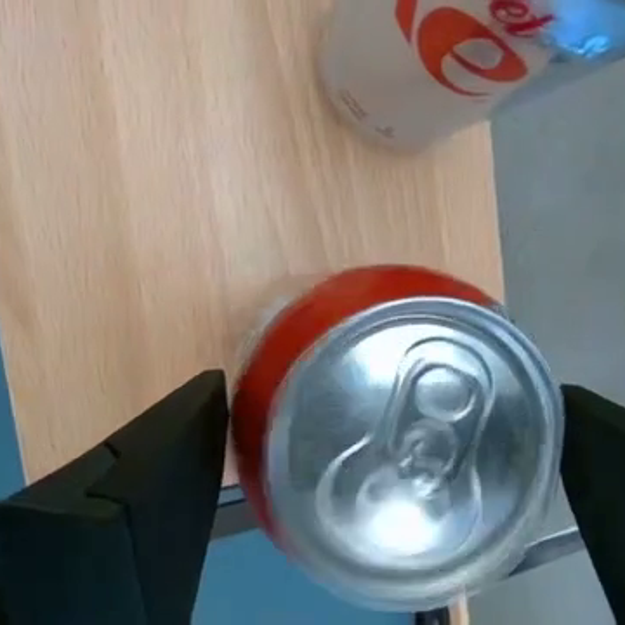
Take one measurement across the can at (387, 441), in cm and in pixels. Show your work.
Real size: about 5.2 cm
Edge pixels: (256, 511), (542, 360)
Apparent size = sqrt((542 - 256)^2 + (511 - 360)^2) = 323 px
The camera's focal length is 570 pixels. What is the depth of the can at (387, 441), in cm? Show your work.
Distance = focal length * real size / apparent size = 570 * 5.2 / 323 = 9.2 cm
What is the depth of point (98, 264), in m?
0.18
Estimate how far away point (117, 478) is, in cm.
6.5
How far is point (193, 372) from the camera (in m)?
0.19
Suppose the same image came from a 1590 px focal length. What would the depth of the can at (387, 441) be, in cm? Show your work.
Distance = focal length * real size / apparent size = 1590 * 5.2 / 323 = 25.6 cm
